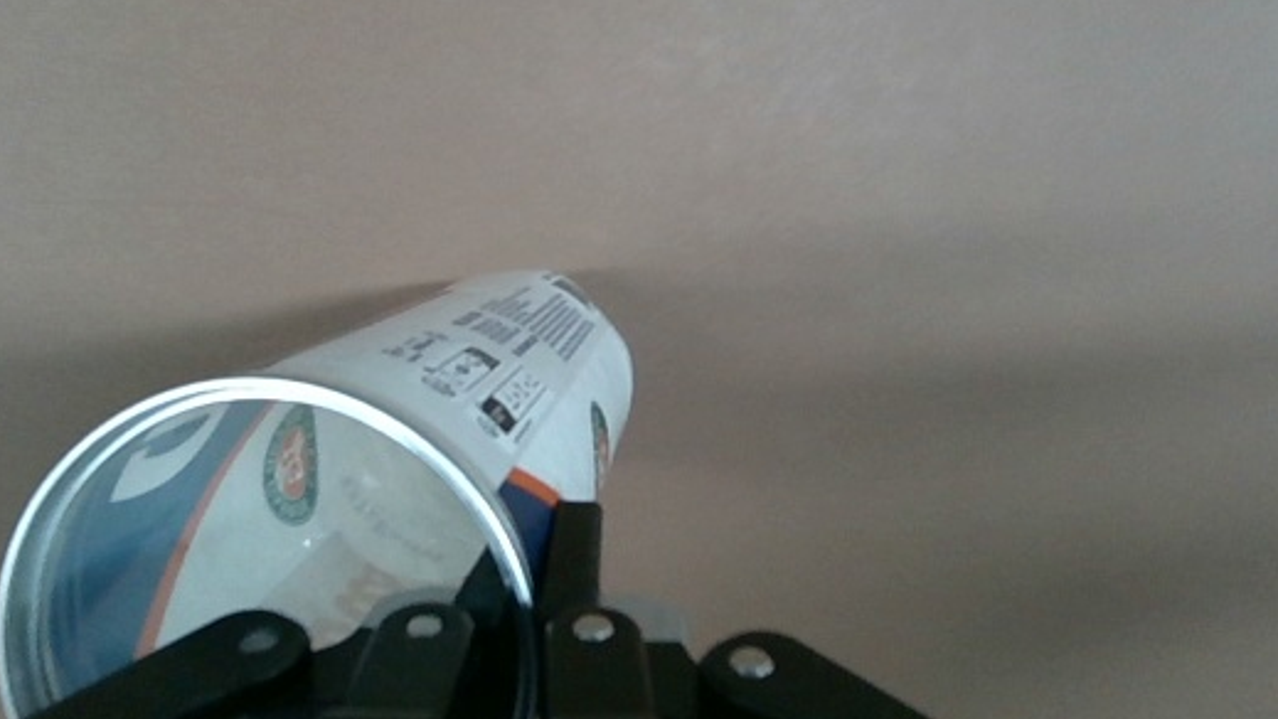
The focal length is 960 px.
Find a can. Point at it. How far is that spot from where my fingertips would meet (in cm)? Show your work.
Where the fingertips would meet: pixel (546, 595), depth ~ 16.4 cm
Can: pixel (338, 481), depth ~ 20.8 cm
Forward = object depth - fingertip depth = 20.8 - 16.4 = 4.4 cm
Right of the fingertips ~ -4.8 cm
Down from the fingertips ~ -0.8 cm
Distance = sqrt(forward**2 + right**2 + down**2) = sqrt(4.4**2 + (-4.8)**2 + (-0.8)**2) = 6.6 cm
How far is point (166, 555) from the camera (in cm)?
16.7
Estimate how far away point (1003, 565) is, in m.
0.42
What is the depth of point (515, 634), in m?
0.13
